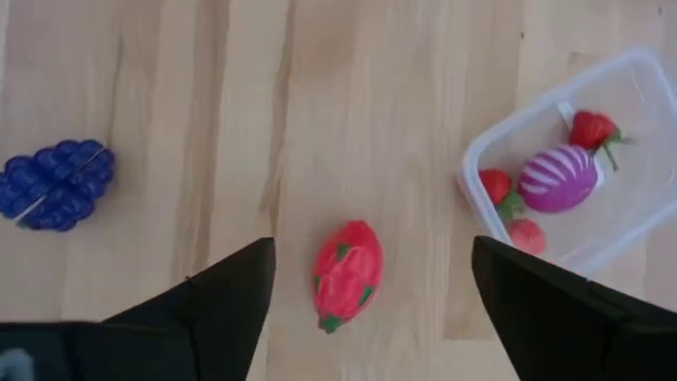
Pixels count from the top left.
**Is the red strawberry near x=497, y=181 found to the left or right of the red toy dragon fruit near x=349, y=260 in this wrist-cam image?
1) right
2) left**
1)

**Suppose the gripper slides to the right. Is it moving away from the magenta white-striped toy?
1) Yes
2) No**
2)

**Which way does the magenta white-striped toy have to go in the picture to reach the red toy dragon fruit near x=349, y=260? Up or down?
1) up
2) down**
2)

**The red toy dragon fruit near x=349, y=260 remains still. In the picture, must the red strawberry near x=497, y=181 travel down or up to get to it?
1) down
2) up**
1)

